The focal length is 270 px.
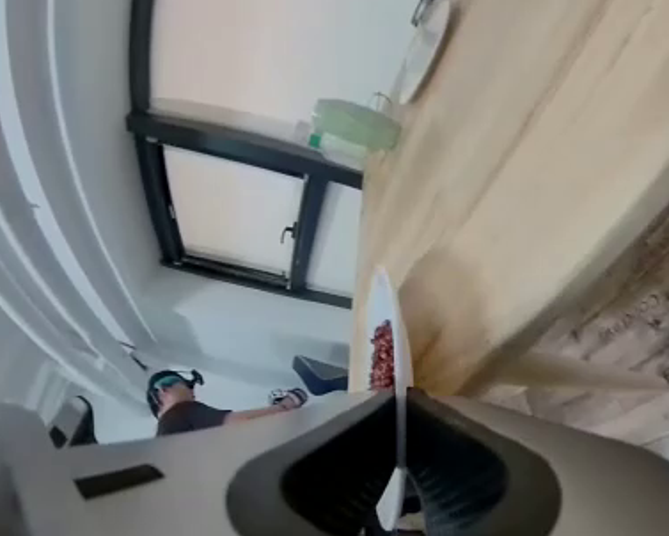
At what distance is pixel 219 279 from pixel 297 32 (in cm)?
141.6

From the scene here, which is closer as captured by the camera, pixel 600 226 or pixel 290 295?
pixel 600 226

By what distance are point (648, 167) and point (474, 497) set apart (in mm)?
104

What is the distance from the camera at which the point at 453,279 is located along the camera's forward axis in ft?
0.414

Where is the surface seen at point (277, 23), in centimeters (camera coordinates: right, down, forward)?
(-24.6, -82.9, 74.8)

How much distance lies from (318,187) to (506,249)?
1.144 meters

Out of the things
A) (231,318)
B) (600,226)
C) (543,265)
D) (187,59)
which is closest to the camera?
(600,226)

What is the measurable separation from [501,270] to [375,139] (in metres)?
0.317

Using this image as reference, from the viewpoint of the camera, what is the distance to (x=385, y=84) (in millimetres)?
846

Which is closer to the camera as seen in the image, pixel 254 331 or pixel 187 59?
pixel 187 59

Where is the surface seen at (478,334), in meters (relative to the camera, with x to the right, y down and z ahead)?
(0.058, 0.028, 0.097)

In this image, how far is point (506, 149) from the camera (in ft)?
0.322

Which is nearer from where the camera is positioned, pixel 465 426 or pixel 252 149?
pixel 465 426

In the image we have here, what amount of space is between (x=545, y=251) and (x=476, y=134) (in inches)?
3.79

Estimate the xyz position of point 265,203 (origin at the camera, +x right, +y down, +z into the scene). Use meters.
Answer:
(-0.349, -0.316, 1.333)

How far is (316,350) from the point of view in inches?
68.20

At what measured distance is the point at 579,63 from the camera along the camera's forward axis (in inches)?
2.17

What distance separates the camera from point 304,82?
0.896 metres

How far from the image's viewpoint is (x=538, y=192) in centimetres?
7.5

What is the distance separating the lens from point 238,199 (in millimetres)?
1334

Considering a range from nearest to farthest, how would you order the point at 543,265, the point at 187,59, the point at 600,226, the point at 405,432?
the point at 600,226, the point at 543,265, the point at 405,432, the point at 187,59

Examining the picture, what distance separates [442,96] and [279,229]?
4.315 ft

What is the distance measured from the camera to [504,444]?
0.184 feet
